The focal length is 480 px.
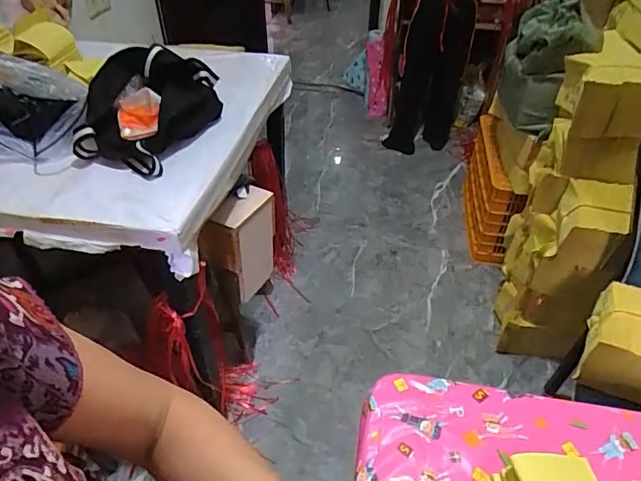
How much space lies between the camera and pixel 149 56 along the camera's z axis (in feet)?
3.796

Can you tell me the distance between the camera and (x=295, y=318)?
177.9 cm

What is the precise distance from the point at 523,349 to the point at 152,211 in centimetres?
133.8

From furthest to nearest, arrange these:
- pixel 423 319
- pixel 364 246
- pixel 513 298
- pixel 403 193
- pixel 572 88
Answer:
1. pixel 403 193
2. pixel 364 246
3. pixel 423 319
4. pixel 513 298
5. pixel 572 88

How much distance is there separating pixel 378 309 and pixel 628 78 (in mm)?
1079

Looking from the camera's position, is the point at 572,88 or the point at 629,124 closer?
the point at 629,124

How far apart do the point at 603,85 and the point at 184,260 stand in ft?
3.720

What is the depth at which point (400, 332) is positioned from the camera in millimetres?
1734

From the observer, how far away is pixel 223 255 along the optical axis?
1334 millimetres

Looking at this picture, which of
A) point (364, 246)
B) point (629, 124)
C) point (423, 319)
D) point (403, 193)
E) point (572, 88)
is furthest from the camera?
point (403, 193)

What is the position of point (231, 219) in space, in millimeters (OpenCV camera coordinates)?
(-241, -57, 1283)

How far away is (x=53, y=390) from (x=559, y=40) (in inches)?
61.19

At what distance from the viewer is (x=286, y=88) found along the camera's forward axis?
1.673m

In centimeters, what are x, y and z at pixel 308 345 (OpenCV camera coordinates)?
(-4.3, 37.9, 172.2)

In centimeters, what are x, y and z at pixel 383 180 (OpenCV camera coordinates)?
(32.8, -31.4, 249.3)

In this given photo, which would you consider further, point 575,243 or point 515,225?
point 515,225

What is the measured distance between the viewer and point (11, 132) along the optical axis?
3.755ft

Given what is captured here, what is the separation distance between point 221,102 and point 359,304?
0.929 meters

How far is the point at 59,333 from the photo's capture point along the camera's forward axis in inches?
11.64

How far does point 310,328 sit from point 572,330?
88.6 cm

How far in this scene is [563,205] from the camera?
141.9cm

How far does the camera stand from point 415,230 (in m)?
2.180

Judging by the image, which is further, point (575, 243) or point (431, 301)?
point (431, 301)
